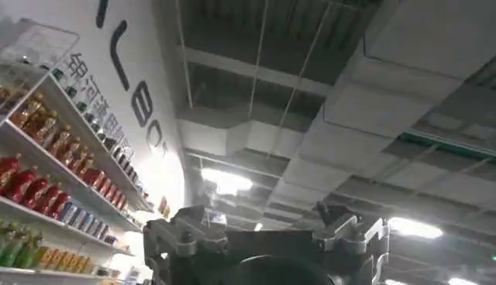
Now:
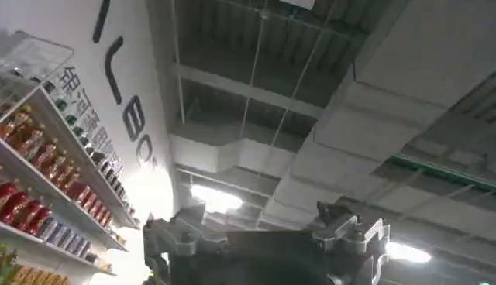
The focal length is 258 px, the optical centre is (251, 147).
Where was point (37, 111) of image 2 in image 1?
[49, 99]
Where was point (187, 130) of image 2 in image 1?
[195, 114]
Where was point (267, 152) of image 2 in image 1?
[276, 133]
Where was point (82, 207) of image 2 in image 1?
[98, 192]
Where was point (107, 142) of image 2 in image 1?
[117, 128]
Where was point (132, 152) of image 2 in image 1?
[142, 137]
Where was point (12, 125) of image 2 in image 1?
[26, 114]
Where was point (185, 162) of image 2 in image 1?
[194, 146]
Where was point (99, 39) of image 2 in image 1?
[103, 24]
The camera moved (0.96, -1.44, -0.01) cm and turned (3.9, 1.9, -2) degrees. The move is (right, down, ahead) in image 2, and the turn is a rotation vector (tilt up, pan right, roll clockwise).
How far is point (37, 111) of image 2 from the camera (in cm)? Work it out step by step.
In image 1: (49, 99)
Lens distortion: small
Without the rotation = (49, 99) rotated by (-3.9, -1.9, 2) degrees = (39, 109)
Disparity in x = 39 - 37 = 2 px, too small to triangulate
Depth ≈ 153.3 cm
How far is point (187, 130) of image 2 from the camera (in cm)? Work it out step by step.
In image 1: (195, 114)
Lens distortion: small
Without the rotation = (195, 114) rotated by (-3.9, -1.9, 2) degrees = (187, 129)
Disparity in y = 129 - 130 = -1 px, too small to triangulate
Depth ≈ 504.0 cm
